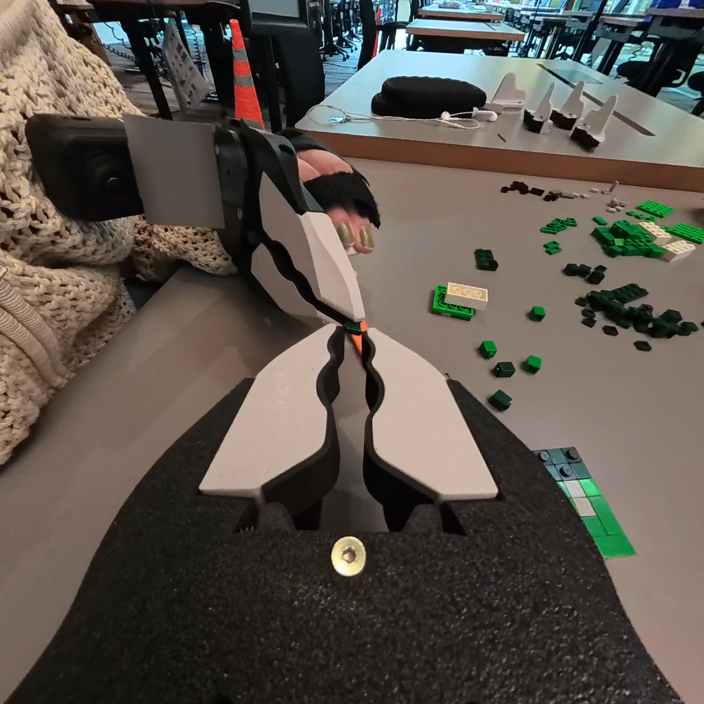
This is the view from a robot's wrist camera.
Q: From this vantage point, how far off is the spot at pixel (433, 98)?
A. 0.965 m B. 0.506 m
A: B. 0.506 m
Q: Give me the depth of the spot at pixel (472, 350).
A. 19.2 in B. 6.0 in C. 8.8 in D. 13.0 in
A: C. 8.8 in
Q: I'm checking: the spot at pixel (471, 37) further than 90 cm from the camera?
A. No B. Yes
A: B. Yes
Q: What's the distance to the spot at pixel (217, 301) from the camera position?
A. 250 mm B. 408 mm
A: A. 250 mm
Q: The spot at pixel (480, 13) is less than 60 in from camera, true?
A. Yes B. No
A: B. No
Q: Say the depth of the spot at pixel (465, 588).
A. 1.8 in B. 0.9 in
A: A. 1.8 in
